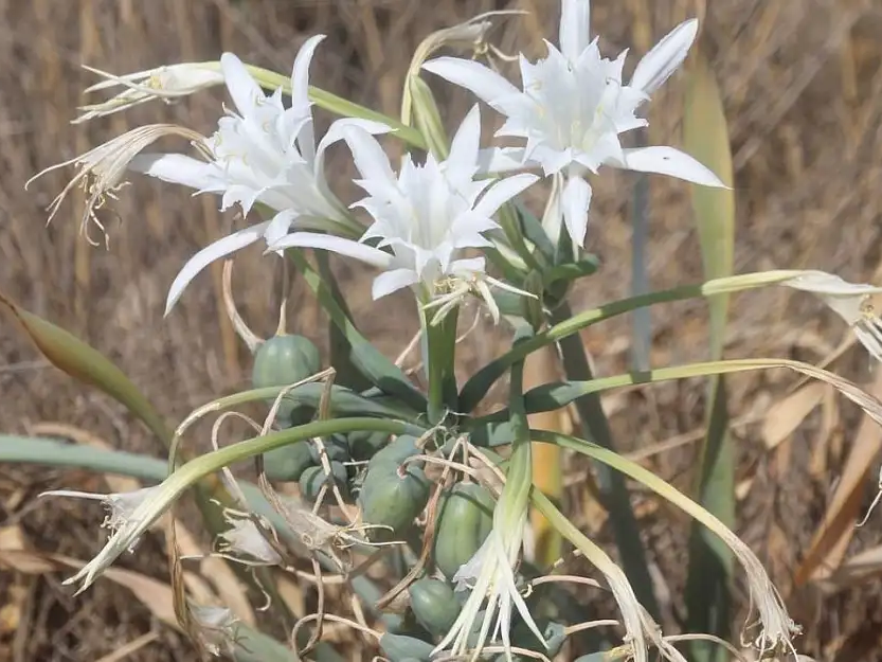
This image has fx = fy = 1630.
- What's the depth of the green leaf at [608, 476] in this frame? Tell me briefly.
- The camera is 66.1 cm from the green leaf at [608, 476].
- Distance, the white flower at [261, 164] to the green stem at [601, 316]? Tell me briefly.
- Roughly 12.9 cm in a straight line.
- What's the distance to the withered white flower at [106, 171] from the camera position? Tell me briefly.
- It's 59.8 cm away.
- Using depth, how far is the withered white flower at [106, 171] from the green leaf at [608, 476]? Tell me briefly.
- 23.5 cm
